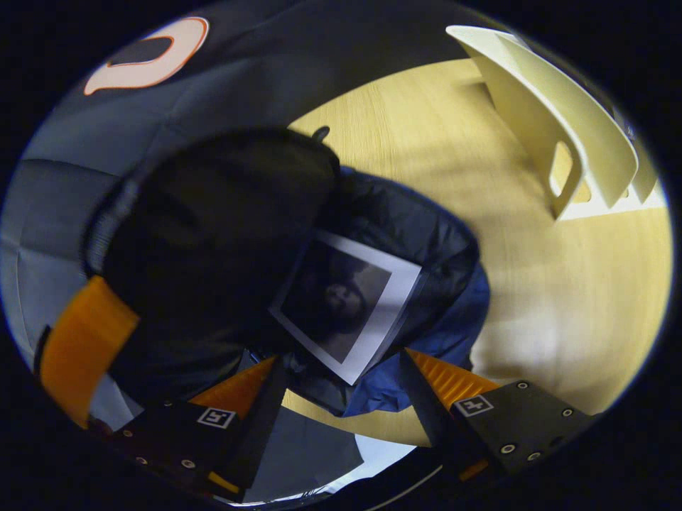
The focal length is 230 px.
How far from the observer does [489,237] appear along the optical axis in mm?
223

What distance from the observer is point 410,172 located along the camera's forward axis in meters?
0.29

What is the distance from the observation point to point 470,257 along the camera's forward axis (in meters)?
0.21

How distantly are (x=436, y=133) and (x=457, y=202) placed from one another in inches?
4.85

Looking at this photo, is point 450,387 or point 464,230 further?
point 464,230

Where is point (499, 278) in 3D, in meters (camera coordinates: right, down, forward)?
(0.183, 0.028, 0.215)

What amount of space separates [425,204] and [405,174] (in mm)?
82

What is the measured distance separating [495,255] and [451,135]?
188mm

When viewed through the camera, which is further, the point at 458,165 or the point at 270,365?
the point at 458,165

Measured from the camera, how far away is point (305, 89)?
0.963 feet

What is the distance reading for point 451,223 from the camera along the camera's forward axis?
22.6 cm

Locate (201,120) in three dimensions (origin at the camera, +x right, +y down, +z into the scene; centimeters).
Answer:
(-21.7, -24.8, 25.0)

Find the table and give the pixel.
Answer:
(556, 297)

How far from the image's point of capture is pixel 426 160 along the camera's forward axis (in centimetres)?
27.4

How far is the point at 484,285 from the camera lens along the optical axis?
20.4 cm

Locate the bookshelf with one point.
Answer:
[556, 142]

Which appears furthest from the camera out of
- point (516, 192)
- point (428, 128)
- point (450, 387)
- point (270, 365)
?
point (428, 128)

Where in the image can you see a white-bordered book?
[346, 306]

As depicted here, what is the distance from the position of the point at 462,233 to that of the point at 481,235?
0.03 metres

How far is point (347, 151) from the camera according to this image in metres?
0.36
